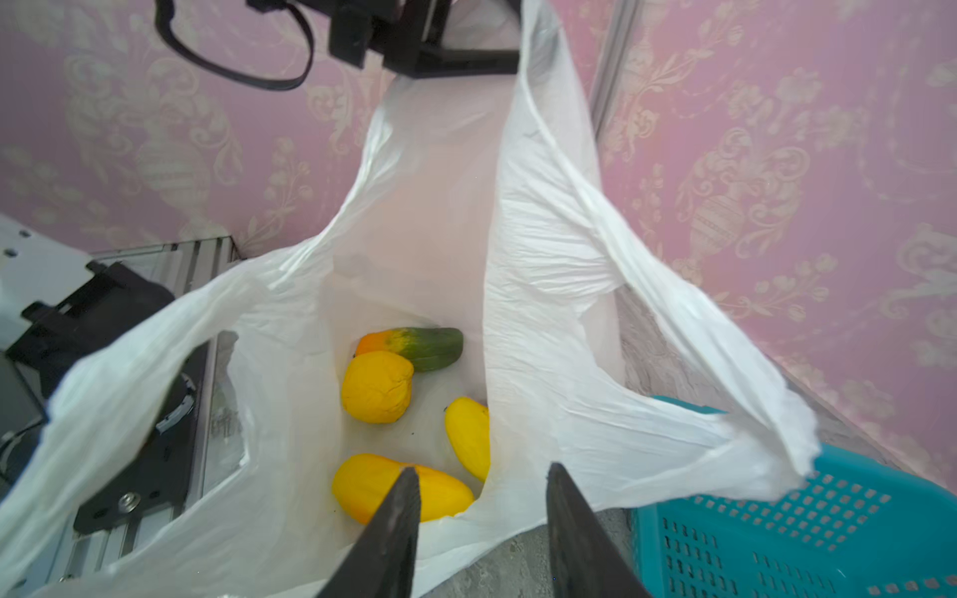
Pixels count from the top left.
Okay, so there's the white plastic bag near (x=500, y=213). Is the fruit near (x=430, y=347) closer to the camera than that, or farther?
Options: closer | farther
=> farther
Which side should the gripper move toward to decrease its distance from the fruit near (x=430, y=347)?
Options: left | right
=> left
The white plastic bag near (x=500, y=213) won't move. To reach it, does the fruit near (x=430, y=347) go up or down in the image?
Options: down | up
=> up
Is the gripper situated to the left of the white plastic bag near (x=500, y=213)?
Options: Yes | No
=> Yes
